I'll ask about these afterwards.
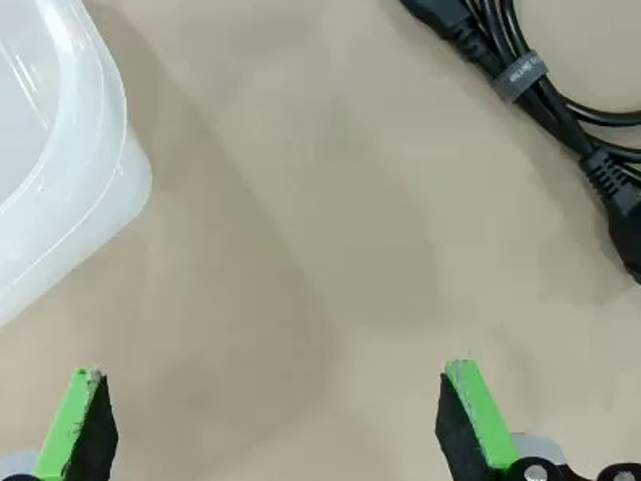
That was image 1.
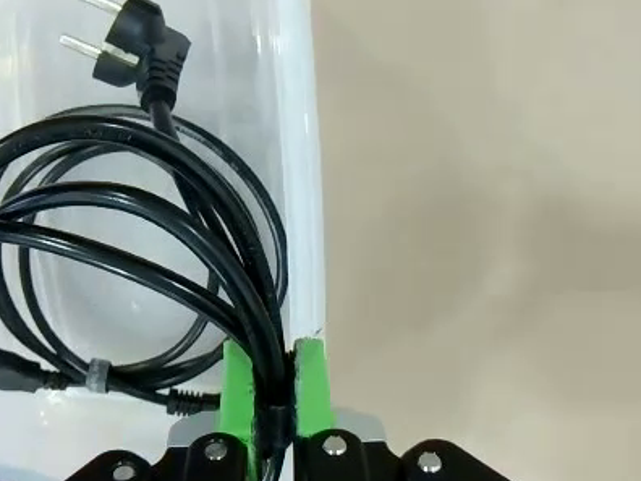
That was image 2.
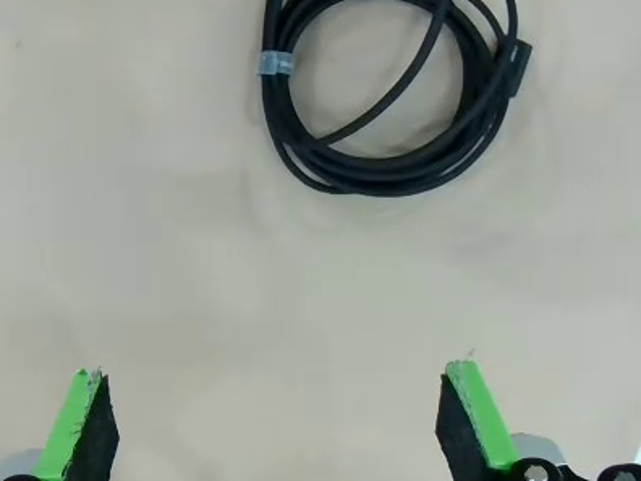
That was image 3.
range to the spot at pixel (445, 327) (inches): 12.8
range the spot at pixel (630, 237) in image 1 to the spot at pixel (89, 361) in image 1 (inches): 9.3
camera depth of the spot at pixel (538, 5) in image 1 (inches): 9.9
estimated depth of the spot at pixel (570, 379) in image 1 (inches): 9.3
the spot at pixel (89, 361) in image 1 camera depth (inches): 9.6
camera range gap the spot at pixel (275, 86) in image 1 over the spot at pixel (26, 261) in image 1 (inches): 4.2
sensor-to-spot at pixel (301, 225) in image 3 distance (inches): 12.3
